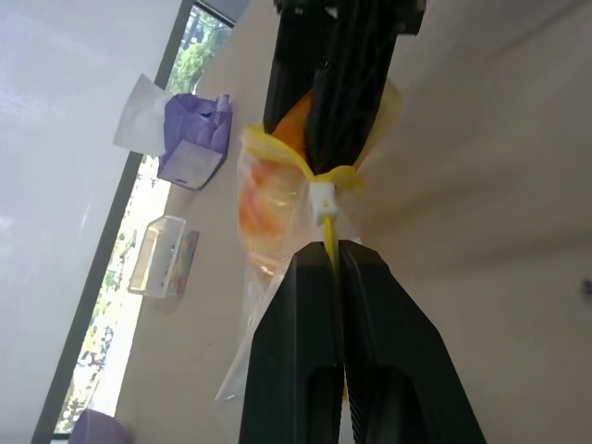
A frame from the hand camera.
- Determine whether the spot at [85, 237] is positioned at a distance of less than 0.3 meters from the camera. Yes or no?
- No
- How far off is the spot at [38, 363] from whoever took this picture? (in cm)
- I'd estimate 68.9 centimeters.
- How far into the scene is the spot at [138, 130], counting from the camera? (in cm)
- The depth is 42.2 centimeters.
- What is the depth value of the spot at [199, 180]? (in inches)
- It's 16.4 inches away.
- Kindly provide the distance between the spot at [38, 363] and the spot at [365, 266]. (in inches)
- About 32.9 inches, straight-line.
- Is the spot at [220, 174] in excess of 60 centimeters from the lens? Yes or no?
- No
